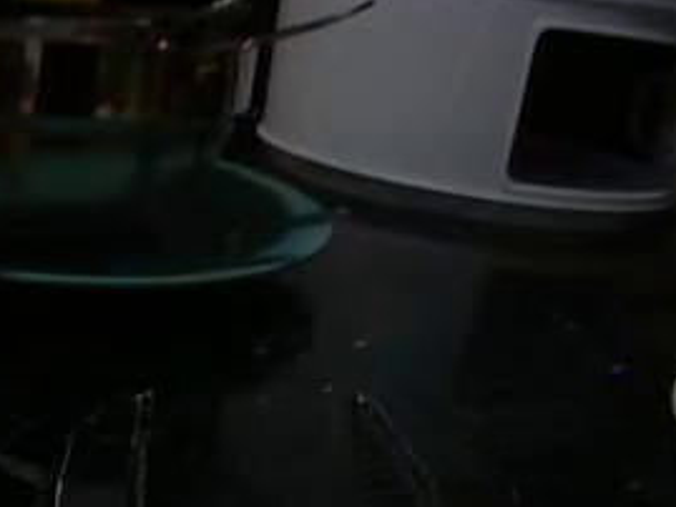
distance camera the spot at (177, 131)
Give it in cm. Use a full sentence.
From the viewpoint of this photo, the spot at (177, 131) is 30.3 centimeters away.
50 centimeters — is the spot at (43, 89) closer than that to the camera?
Yep.
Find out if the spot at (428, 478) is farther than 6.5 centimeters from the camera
Yep.
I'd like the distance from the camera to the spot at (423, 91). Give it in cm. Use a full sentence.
From where the picture was taken, the spot at (423, 91) is about 49.7 centimeters away.
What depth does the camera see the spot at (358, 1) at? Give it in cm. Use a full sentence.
The distance from the camera to the spot at (358, 1) is 51.1 centimeters.
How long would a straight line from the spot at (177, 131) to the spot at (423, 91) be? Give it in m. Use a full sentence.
The spot at (177, 131) and the spot at (423, 91) sit about 0.217 meters from each other.
